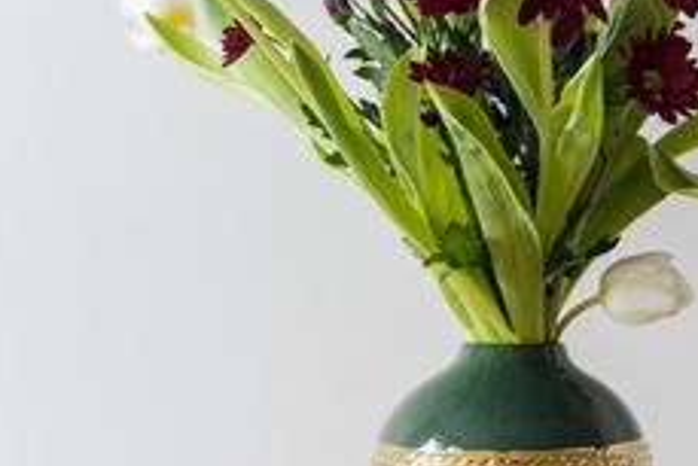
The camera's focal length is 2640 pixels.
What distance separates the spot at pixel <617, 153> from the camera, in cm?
Approx. 155.3 cm.

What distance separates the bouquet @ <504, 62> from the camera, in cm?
Approx. 145.7 cm.

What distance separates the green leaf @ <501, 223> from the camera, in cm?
Approx. 149.7 cm.

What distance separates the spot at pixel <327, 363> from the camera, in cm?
Approx. 184.8 cm.

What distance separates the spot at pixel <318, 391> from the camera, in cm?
Approx. 184.8 cm.

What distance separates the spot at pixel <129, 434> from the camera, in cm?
Approx. 183.9 cm.

